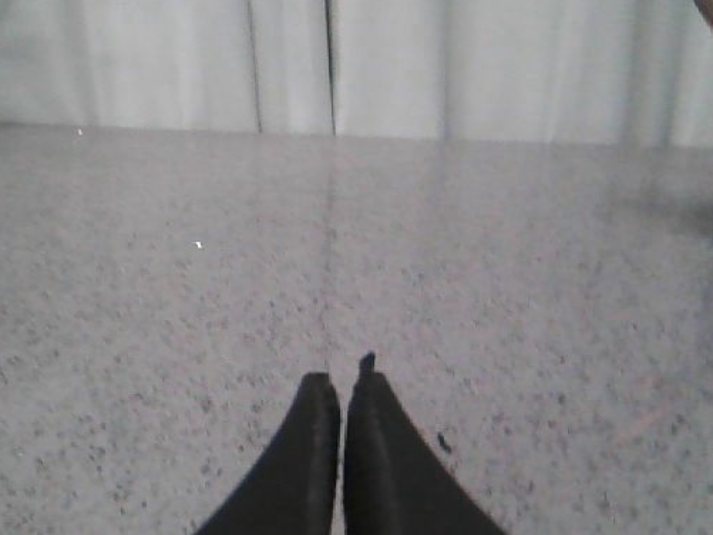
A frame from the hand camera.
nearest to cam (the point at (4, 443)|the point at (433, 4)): The point at (4, 443).
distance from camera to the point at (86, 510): 22.2 cm.
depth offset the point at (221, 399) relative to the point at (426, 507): 19.8 cm.
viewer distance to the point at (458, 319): 33.4 cm.
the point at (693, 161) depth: 57.7 cm.
